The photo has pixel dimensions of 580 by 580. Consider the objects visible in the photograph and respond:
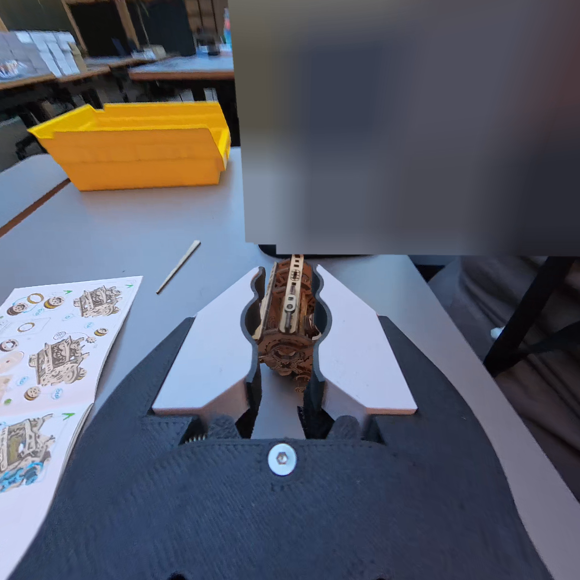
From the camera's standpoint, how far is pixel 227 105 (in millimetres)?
2222

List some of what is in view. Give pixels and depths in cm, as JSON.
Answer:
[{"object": "booklet", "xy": [53, 345], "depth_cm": 22.8}]

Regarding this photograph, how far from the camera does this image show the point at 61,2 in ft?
15.416

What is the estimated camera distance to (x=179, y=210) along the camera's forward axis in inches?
16.31

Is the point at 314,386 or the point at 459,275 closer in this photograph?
the point at 314,386

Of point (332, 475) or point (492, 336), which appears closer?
point (332, 475)

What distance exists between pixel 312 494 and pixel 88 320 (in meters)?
0.295

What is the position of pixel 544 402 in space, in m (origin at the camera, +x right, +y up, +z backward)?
(0.226, -0.100, -0.216)

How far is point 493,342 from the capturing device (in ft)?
0.811

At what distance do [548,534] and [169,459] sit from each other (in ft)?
0.753

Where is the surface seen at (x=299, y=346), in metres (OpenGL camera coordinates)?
(0.006, -0.037, -0.158)

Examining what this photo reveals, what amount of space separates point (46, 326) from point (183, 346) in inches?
10.50

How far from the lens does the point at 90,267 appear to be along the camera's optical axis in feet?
1.023

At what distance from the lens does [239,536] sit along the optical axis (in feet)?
0.134

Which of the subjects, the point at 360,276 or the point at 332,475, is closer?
the point at 332,475

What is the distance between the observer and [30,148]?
9.791 ft

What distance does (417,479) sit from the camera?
47mm
